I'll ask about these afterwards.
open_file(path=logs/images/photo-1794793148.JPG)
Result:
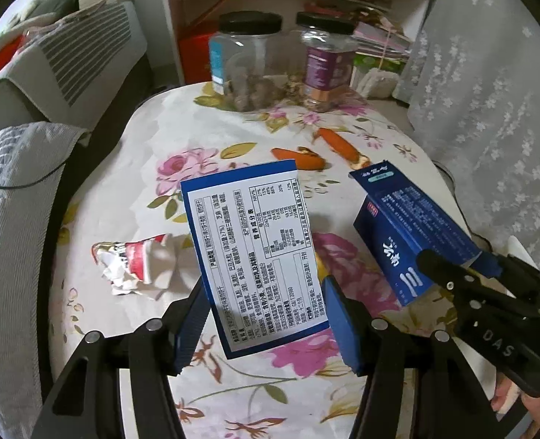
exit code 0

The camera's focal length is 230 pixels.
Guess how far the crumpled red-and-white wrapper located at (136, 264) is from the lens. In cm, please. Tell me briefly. Somewhere near 16.2 cm.
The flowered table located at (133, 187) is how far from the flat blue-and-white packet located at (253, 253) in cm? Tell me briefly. Roughly 25.0 cm.
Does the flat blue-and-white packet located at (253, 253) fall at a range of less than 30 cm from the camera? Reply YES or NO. YES.
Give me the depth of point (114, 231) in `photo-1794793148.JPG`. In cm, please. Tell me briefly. I'd estimate 23.3 cm.
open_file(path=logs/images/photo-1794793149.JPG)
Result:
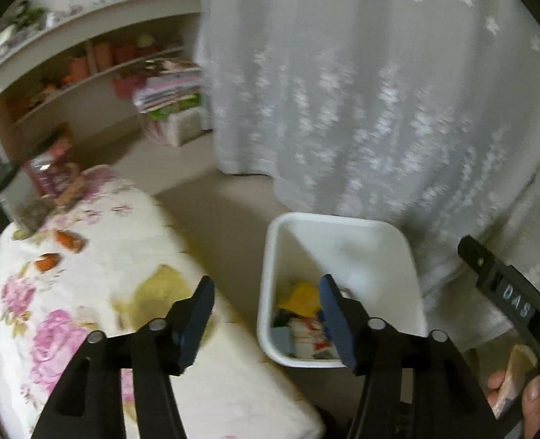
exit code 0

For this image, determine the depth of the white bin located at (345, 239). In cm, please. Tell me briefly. Maybe 37.2 cm.
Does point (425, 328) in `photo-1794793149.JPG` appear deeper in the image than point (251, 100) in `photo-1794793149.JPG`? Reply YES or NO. NO.
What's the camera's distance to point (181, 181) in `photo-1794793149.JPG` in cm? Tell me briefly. That's 80.0 cm.
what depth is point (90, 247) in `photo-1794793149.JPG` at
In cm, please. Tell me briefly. I'd say 28.8 cm.
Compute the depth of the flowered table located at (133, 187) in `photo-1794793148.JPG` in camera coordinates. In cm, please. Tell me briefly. About 26.5 cm.
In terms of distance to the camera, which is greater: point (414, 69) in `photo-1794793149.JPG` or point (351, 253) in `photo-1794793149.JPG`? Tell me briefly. That would be point (351, 253) in `photo-1794793149.JPG`.
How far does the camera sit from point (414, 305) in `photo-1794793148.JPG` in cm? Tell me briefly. I'd say 20.0 cm.
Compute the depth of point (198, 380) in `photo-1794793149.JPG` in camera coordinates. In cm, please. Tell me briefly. Around 18.9 cm.
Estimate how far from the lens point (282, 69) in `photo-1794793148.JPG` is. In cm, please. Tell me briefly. That's 31.2 cm.
